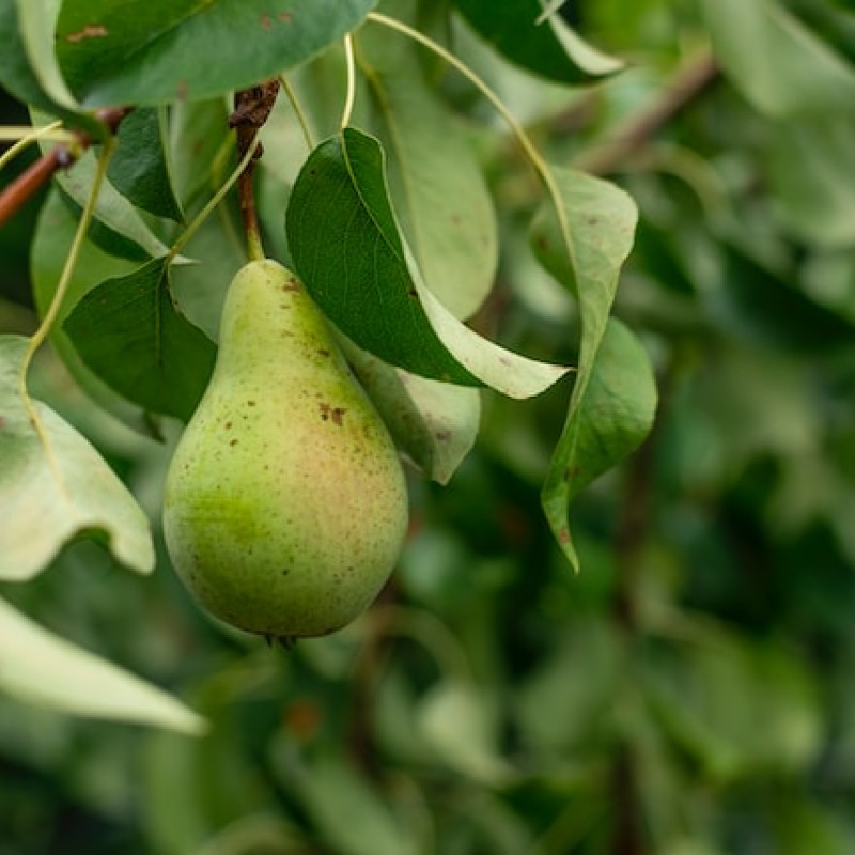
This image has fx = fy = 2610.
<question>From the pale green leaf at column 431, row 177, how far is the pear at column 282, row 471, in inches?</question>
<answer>Approximately 7 inches</answer>
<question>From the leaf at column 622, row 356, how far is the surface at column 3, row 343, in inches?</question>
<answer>Approximately 6 inches</answer>
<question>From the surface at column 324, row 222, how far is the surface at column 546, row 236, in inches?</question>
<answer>Approximately 4 inches</answer>
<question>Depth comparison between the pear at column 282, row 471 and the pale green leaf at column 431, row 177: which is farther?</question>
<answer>The pale green leaf</answer>
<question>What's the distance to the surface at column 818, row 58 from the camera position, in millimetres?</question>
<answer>Approximately 892 millimetres</answer>
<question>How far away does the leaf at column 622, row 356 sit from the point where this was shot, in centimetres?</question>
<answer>Approximately 67 centimetres</answer>
